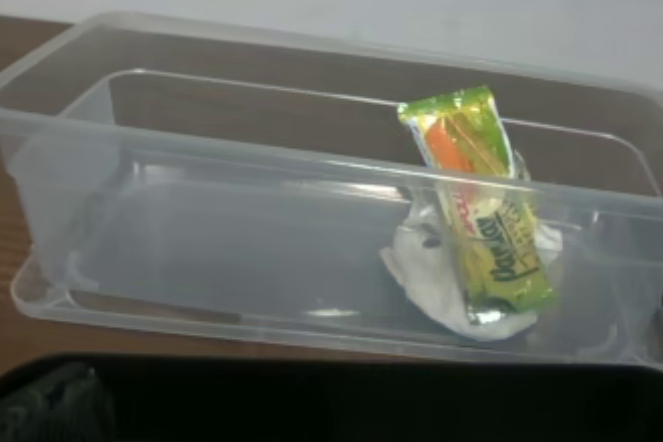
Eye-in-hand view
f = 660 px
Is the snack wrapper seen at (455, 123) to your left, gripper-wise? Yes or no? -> no
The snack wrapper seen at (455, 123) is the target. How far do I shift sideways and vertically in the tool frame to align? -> right 1.0in / down 2.7in
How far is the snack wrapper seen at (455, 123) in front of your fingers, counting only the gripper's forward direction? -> approximately 10.4in
